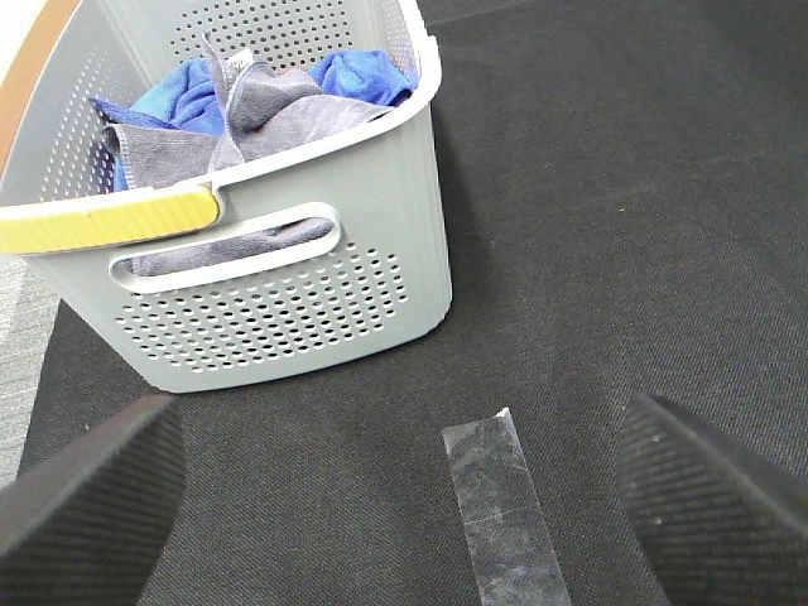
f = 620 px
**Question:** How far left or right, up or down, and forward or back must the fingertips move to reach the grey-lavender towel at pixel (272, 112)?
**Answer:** 9.0 cm left, 2.1 cm up, 37.1 cm forward

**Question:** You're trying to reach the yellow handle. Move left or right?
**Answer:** Left

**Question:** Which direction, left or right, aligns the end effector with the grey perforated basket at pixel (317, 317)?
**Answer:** Left

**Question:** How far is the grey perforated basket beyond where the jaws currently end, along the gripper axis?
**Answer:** ~24.9 cm

